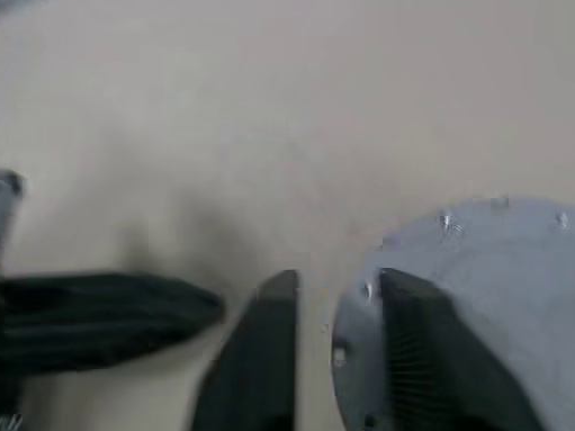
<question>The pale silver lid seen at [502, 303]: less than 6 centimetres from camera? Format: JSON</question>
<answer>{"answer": false}</answer>
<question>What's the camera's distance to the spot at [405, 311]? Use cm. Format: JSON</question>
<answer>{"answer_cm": 7.9}</answer>
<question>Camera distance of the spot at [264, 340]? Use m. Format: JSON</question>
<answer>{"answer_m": 0.069}</answer>
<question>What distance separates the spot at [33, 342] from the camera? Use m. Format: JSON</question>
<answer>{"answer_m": 0.135}</answer>
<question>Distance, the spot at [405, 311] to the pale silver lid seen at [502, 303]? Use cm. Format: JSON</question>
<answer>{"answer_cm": 3.0}</answer>
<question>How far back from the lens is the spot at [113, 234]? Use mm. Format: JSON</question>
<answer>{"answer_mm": 211}</answer>
